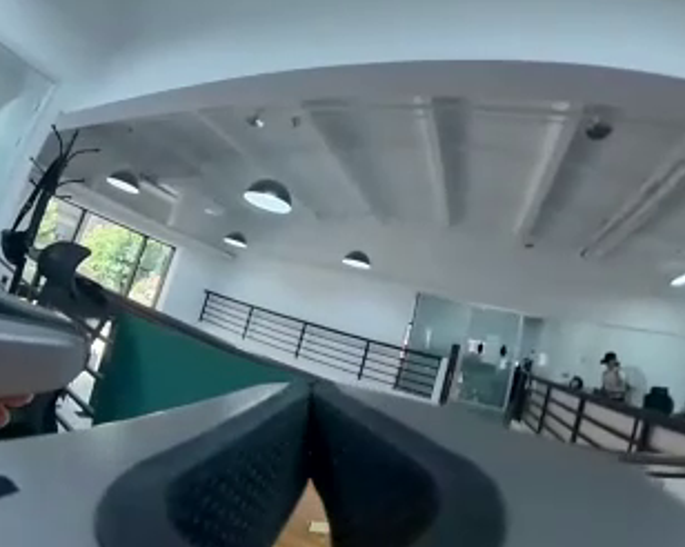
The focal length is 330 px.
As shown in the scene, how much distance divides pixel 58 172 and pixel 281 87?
52.68 inches

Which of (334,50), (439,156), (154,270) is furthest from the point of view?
(154,270)

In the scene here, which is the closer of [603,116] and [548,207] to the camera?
[603,116]

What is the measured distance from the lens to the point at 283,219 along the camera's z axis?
6.570 m

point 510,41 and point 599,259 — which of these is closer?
point 510,41

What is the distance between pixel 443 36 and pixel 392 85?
29.1cm

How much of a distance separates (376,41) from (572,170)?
3454 mm

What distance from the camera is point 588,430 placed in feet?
9.170

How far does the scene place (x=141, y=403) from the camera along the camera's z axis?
3.142ft

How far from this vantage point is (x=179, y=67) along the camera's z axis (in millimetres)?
1651

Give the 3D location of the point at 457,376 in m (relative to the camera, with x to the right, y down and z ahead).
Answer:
(1.938, 1.774, 5.559)

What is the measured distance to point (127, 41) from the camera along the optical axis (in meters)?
2.084

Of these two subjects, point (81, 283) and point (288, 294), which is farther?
point (288, 294)

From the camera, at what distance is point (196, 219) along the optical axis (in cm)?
589.6

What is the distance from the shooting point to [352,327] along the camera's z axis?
6.114m

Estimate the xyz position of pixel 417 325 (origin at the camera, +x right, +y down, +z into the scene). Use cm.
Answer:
(133.2, 94.7, 598.4)

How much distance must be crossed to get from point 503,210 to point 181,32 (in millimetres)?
4747

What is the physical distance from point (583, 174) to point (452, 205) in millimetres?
2016

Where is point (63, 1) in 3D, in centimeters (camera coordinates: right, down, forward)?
(-237.3, -225.4, 166.1)

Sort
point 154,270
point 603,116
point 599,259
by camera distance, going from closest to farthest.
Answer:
point 603,116 → point 599,259 → point 154,270

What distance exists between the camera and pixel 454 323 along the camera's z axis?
584.3cm

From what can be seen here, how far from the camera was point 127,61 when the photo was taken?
1.954 m

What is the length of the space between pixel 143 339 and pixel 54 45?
284.0 cm
